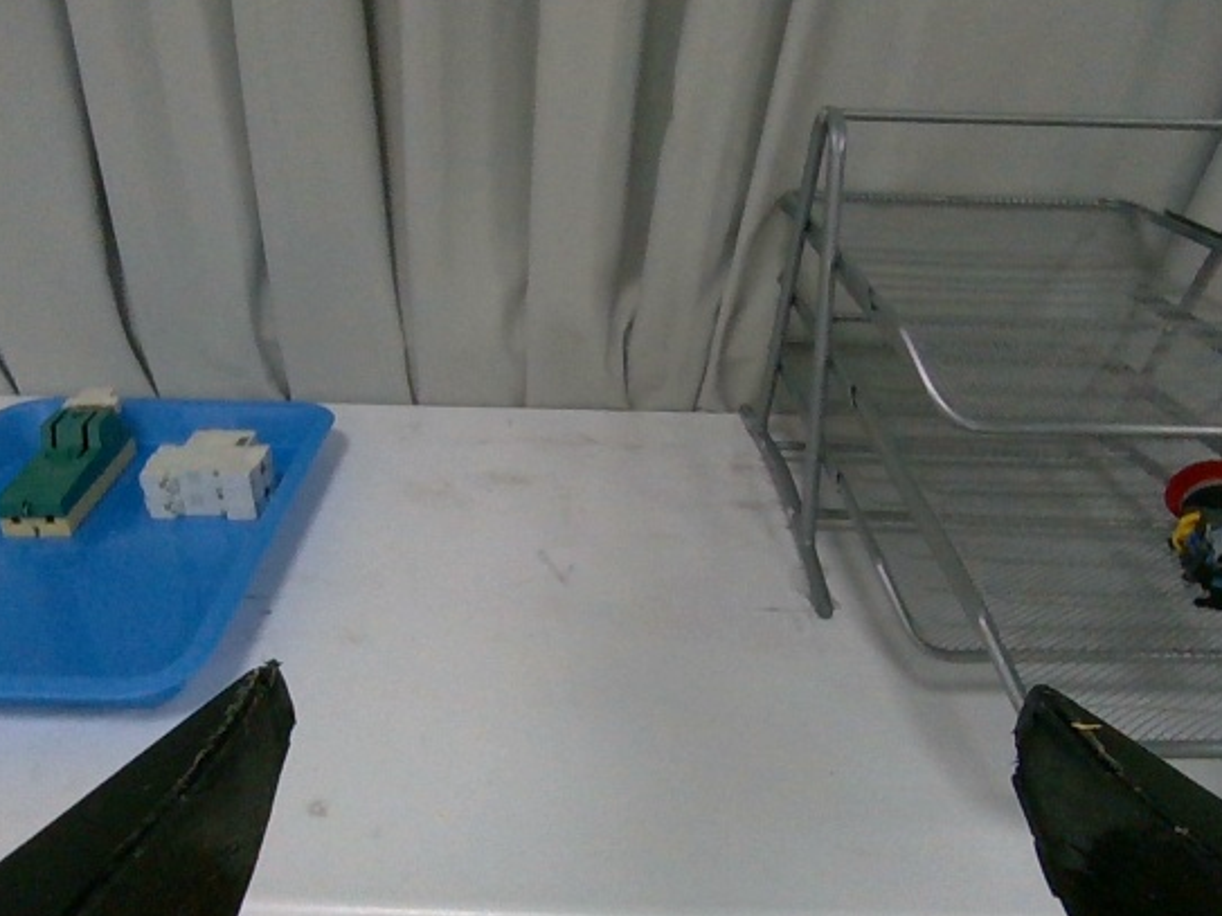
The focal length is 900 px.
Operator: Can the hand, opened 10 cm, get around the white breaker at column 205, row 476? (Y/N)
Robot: Y
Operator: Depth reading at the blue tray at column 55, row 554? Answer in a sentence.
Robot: The blue tray at column 55, row 554 lies at roughly 57.1 cm from the camera.
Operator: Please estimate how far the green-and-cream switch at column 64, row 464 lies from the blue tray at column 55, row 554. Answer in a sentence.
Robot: The green-and-cream switch at column 64, row 464 and the blue tray at column 55, row 554 sit about 7.6 cm from each other.
